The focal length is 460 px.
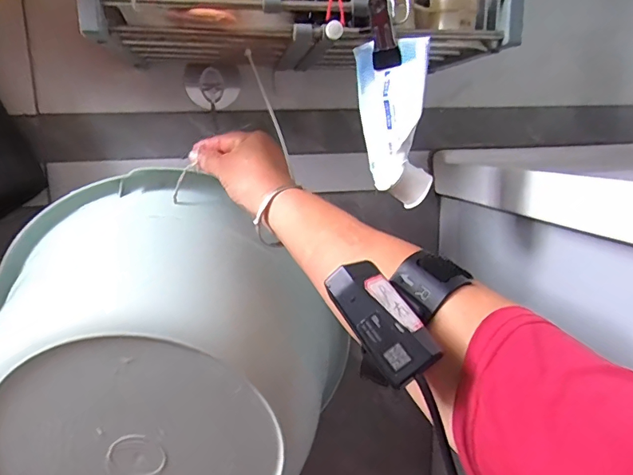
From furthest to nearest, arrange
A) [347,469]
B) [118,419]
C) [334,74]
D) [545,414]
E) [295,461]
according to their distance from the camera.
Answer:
[347,469] > [334,74] > [295,461] > [118,419] > [545,414]

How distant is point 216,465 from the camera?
0.39 meters

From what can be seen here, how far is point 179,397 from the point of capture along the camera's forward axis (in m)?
0.36

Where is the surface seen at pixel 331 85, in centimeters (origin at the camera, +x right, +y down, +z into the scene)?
(1.7, -17.3, 52.9)

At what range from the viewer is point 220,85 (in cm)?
53.6

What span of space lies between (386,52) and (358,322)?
0.22 m

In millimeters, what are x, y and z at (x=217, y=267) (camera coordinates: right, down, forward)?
(-90, 27, 421)

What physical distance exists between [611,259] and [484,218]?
0.583 feet

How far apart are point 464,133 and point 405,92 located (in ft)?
1.00

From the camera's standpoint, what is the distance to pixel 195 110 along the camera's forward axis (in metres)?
0.54

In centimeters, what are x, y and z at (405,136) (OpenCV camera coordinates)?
(7.0, -8.0, 36.7)

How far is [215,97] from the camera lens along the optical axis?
53.4 cm

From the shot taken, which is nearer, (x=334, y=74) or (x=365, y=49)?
(x=365, y=49)

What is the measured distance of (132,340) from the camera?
337 mm

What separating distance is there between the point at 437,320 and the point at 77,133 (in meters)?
0.46

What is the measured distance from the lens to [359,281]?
26.1cm

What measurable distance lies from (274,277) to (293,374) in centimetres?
9.2

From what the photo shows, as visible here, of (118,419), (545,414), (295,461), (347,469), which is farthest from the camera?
(347,469)

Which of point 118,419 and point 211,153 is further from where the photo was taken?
point 211,153

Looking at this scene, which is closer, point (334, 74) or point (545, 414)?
point (545, 414)

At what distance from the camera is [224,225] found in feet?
1.41

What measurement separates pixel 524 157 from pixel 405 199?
0.948 feet

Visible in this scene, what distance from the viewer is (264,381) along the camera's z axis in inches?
16.67
